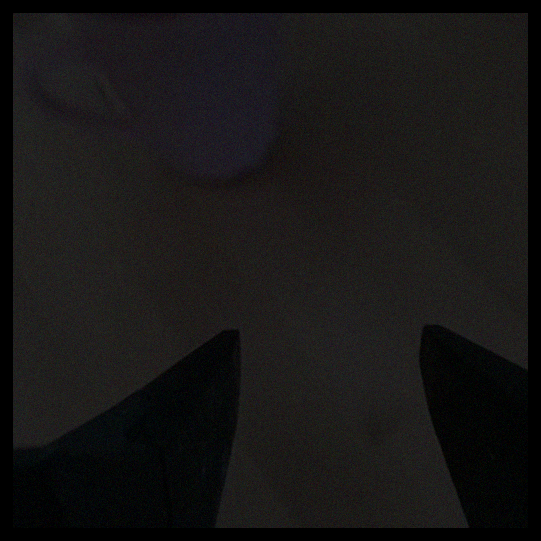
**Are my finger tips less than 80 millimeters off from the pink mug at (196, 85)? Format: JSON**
{"answer": false}

